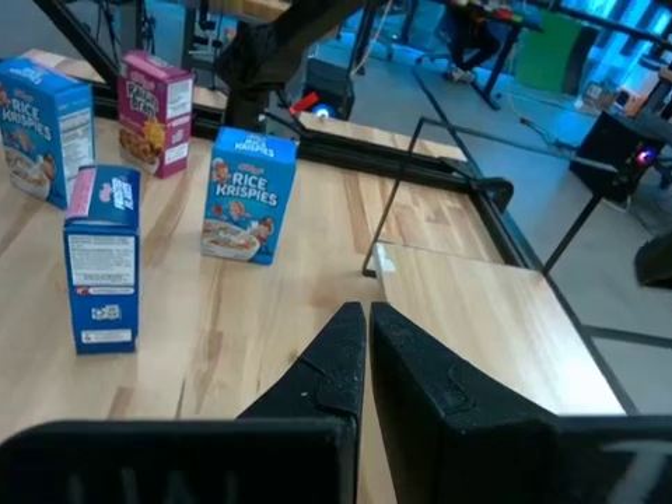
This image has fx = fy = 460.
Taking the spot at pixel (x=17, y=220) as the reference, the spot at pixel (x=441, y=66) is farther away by 4.11 m.
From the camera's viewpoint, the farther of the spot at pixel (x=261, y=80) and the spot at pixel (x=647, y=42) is the spot at pixel (x=647, y=42).
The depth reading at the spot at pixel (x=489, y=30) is 4.23 m.
